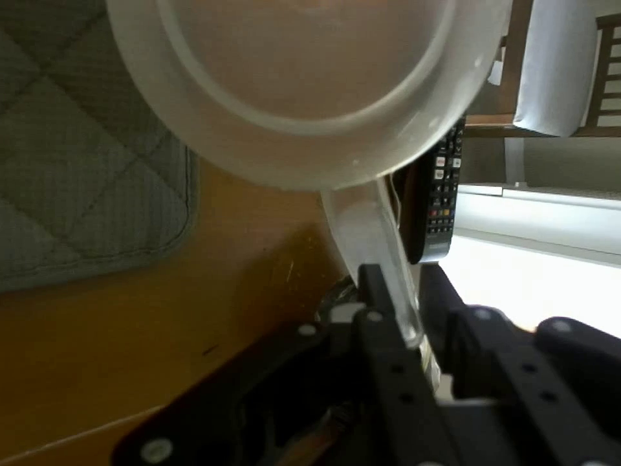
Work out how much farther the remote at [442, 200] lies from the camera than the spot at [139, 355] does. A rough figure will do.
Answer: 12cm.
What's the depth to the spot at [148, 128]? A rough figure will do.
Answer: 24cm.
how far is it the spot at [139, 355] to the remote at [442, 200]
A rough figure will do.
Answer: 26cm.
Along the viewing direction, how far away is the spot at [405, 221]? A rough figure will do.
Answer: 39cm.
does the spot at [246, 345] sit closer to the lens than the spot at [574, 66] does
Answer yes or no.
Answer: Yes.
what is distance of the spot at [512, 187] to the camera
A rough figure will do.
Answer: 166cm.
